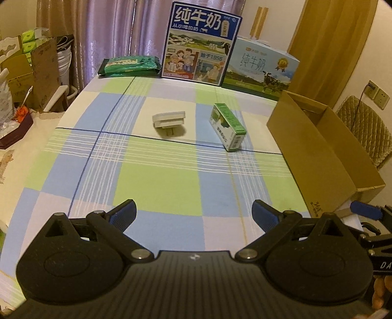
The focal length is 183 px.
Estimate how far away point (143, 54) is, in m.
1.311
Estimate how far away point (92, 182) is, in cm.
28.1
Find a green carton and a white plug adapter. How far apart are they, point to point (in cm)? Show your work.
Green carton: pixel (227, 126), depth ≈ 39.4 cm
White plug adapter: pixel (169, 121), depth ≈ 37.2 cm
Difference in the image plane ≈ 12.5 cm
Depth difference = 39.4 − 37.2 = 2.2 cm
Distance = √(difference in the image plane² + depth difference²) = √(12.5² + 2.2²) = 12.7 cm
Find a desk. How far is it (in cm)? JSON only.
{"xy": [159, 186], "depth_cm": 31.0}
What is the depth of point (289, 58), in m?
0.537
